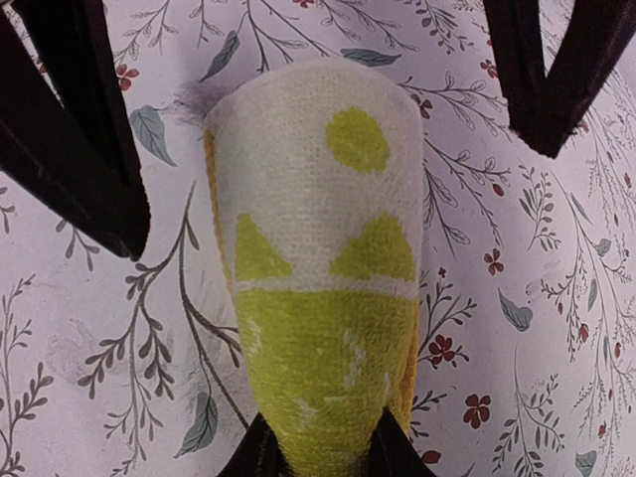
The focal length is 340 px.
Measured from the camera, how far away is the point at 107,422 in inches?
3.49

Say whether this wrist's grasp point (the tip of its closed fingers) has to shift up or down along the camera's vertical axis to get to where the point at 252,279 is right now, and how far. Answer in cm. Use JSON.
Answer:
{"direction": "up", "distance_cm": 4.3}

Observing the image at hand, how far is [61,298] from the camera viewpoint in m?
0.094

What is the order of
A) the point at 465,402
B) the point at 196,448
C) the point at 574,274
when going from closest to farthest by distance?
the point at 196,448
the point at 465,402
the point at 574,274

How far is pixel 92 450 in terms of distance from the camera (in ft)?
0.276

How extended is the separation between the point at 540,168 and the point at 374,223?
0.519ft

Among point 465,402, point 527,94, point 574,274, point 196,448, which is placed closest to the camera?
point 527,94

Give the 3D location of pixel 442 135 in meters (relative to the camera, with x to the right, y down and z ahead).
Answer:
(0.060, -0.049, 0.153)

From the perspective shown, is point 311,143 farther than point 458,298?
No

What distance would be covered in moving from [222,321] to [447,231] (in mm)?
99

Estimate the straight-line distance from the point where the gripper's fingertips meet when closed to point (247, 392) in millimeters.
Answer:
28

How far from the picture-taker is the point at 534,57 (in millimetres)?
62

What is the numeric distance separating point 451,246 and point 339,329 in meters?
0.089

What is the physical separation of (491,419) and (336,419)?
0.104 m

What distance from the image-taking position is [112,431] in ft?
0.290

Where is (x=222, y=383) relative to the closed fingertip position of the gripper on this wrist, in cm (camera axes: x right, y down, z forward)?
(-3.4, -0.3, 1.0)

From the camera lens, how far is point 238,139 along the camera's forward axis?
0.272ft

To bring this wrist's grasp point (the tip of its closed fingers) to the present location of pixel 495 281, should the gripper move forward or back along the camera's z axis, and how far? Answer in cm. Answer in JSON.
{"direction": "forward", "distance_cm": 4.8}

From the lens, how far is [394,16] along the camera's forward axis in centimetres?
17.0

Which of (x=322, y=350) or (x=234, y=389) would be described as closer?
(x=322, y=350)

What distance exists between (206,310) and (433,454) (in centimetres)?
10.8

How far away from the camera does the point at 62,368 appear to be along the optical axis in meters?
0.089

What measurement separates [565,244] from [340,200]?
0.166 metres

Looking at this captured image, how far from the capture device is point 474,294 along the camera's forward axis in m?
0.137

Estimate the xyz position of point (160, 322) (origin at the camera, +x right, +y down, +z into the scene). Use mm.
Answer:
(-53, 29, 103)

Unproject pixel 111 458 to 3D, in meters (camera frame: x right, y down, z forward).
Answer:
(-0.073, 0.078, 0.085)

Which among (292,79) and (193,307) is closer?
(292,79)
